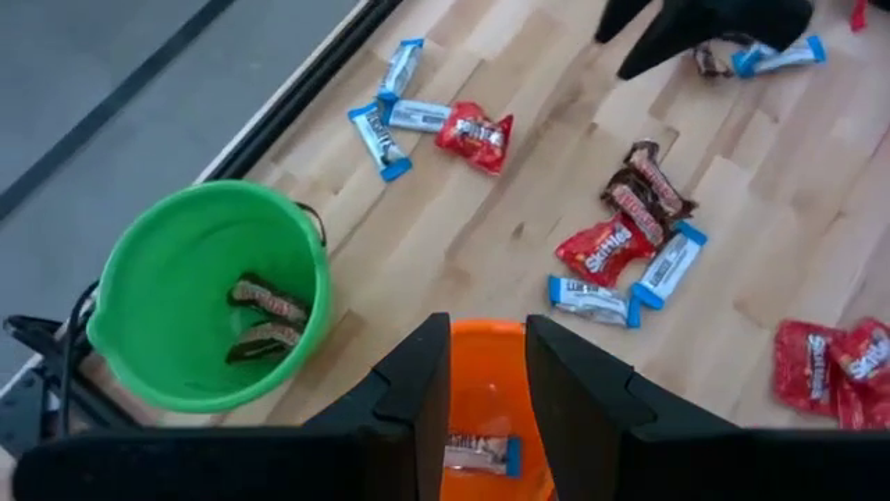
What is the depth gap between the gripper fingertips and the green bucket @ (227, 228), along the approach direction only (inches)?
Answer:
10.7 inches.
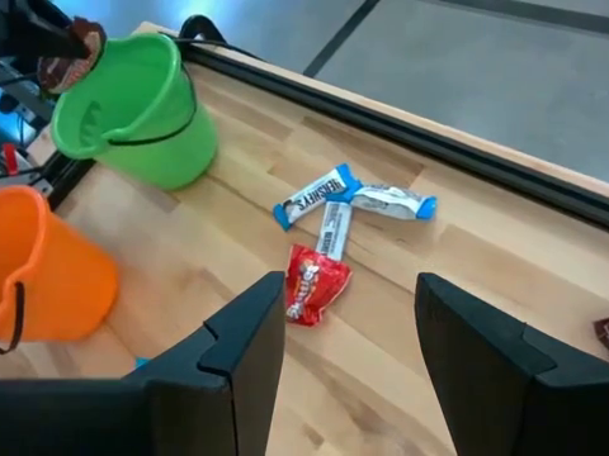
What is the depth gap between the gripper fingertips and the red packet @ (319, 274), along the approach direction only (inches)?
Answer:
10.0 inches.
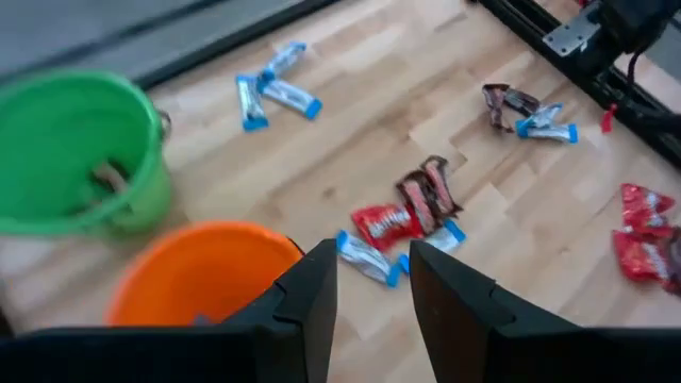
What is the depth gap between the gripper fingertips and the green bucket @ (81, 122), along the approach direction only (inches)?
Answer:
11.0 inches.
